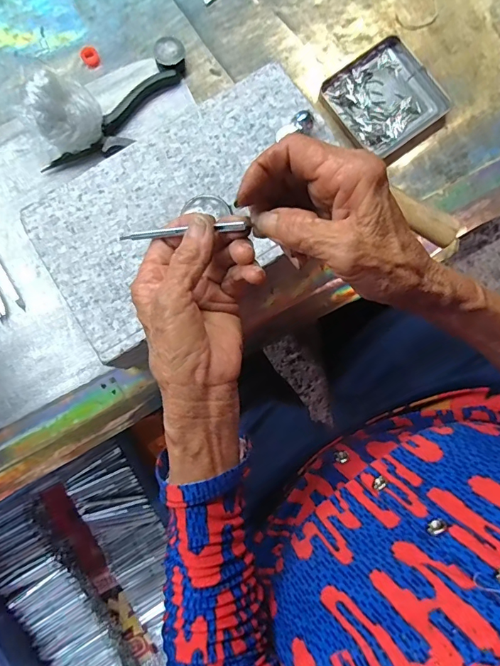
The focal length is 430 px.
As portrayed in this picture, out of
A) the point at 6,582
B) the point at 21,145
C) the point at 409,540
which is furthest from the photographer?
the point at 6,582

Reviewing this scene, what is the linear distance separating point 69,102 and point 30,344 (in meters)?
0.221

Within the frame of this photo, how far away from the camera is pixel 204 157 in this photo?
0.339 metres

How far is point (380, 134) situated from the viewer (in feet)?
1.387

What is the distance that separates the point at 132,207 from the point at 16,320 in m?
0.169

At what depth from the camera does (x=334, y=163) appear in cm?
21.3

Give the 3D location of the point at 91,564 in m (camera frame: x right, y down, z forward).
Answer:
(-0.240, 0.352, 0.648)

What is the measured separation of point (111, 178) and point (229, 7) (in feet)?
0.834

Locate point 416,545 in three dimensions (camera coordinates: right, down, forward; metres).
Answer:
(0.095, 0.122, 0.245)

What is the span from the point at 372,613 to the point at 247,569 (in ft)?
0.283

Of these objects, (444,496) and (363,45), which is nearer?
(444,496)

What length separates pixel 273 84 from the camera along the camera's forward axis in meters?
0.346

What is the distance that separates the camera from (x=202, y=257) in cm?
24.7

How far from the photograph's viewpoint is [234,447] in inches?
10.59

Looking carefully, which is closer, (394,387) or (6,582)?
(394,387)

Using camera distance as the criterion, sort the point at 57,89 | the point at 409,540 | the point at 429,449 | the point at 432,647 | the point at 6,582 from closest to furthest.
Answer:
the point at 432,647, the point at 409,540, the point at 429,449, the point at 57,89, the point at 6,582

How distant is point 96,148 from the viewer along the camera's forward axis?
409 millimetres

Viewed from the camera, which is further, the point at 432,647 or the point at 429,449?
the point at 429,449

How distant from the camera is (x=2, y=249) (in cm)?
41.0

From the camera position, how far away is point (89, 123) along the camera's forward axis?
0.392 meters

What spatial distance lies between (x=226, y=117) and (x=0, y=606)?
0.691 meters

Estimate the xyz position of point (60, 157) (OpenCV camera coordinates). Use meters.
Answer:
(-0.180, -0.167, 0.407)

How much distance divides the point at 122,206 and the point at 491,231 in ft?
3.026
